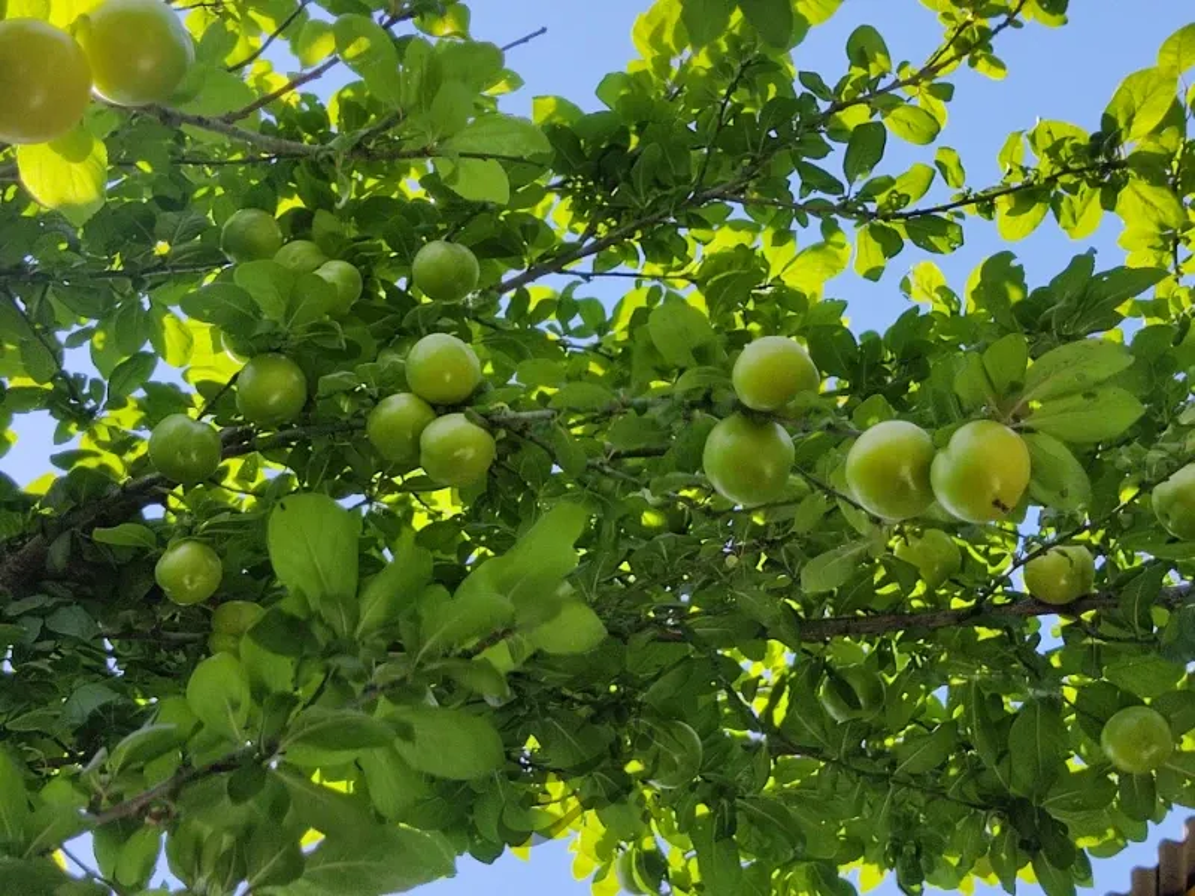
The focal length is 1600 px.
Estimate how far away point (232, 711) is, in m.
0.48
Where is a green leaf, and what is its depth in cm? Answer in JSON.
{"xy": [1088, 415], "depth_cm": 48.9}
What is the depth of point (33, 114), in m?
0.44
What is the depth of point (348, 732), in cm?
45.4
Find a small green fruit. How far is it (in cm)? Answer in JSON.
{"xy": [892, 469], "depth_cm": 49.5}
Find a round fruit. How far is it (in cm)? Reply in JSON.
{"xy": [980, 472], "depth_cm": 47.1}
